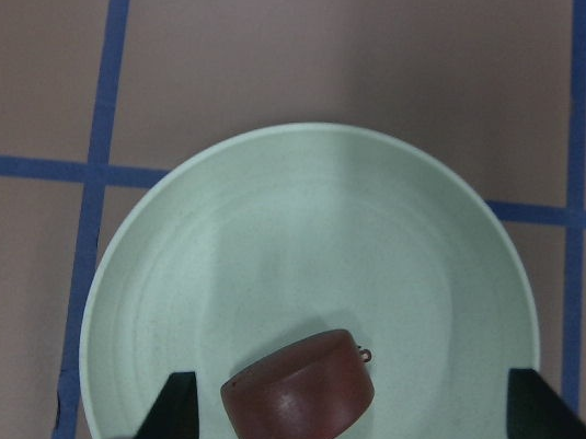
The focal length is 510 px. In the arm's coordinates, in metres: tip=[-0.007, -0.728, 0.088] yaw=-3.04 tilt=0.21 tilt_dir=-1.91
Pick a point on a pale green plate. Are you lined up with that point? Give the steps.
Pale green plate: pixel (296, 231)
Going straight down, the gripper lands at: (330, 352)
Offset right in the picture ~ -0.012 m
Offset up in the picture ~ 0.049 m
Picture right, in the arm's axes = (cos(yaw), sin(yaw)) = (cos(-3.04), sin(-3.04)) = (-0.995, -0.101)
Picture up, in the arm's axes = (-sin(yaw), cos(yaw)) = (0.101, -0.995)
Move = offset right * picture right + offset up * picture up = -0.012 * (-0.995, -0.101) + 0.049 * (0.101, -0.995) = (0.017, -0.048) m
Goal = tip + move = (-0.007, -0.728) + (0.017, -0.048) = (0.010, -0.776) m
Distance to move = sqrt(0.017**2 + (-0.048)**2) = 0.051 m
Lined up (within 0.02 m)? 0.051 >= 0.02, so no
